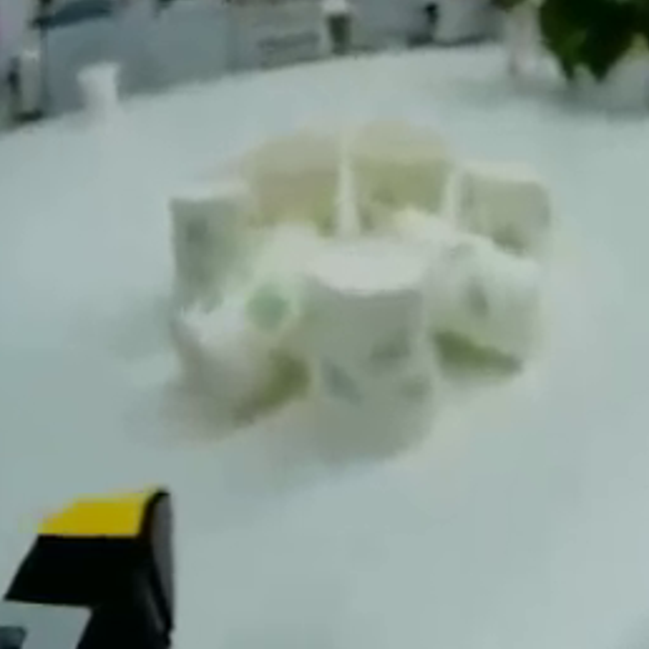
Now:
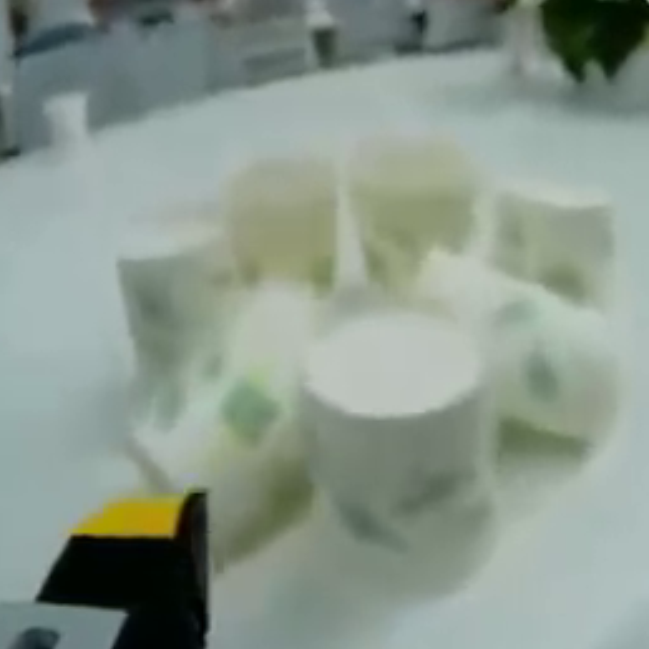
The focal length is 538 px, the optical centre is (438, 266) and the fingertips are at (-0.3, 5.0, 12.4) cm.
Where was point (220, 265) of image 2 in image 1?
[248, 210]
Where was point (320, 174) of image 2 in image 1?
[328, 150]
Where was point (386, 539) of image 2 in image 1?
[354, 393]
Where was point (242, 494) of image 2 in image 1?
[260, 365]
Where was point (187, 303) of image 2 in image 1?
[223, 234]
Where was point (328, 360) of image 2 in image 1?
[327, 264]
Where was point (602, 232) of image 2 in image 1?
[541, 204]
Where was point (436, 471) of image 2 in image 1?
[387, 343]
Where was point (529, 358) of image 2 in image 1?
[468, 285]
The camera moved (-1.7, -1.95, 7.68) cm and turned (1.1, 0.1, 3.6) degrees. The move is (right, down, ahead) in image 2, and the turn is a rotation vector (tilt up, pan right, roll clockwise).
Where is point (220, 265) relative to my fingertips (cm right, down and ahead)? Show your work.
In image 1: (248, 210)
Lens distortion: too large to triangulate
Depth ≈ 21.2 cm
Right of the camera ≈ -9.1 cm
Down from the camera ≈ -0.1 cm
From the fingertips = (right, down, depth) - fingertips = (-9.1, -0.1, 21.2) - (-0.3, 5.0, 12.4) = (-8.8, -5.1, 8.8) cm
Would closing now pinch that exact spot? no
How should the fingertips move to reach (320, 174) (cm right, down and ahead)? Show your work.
In image 1: (328, 150)
Lens distortion: small
With the camera's turn undone = (328, 150) rotated by (-1.1, -0.1, -3.6) degrees = (321, 168)
Parallax in y = 168 - 174 = -6 px, too small to triangulate
Depth ≈ 27.4 cm
Right of the camera ≈ -6.2 cm
Down from the camera ≈ -4.8 cm
From the fingertips = (right, down, depth) - fingertips = (-6.2, -4.8, 27.4) - (-0.3, 5.0, 12.4) = (-5.9, -9.8, 15.0) cm
Would closing now pinch that exact spot? no
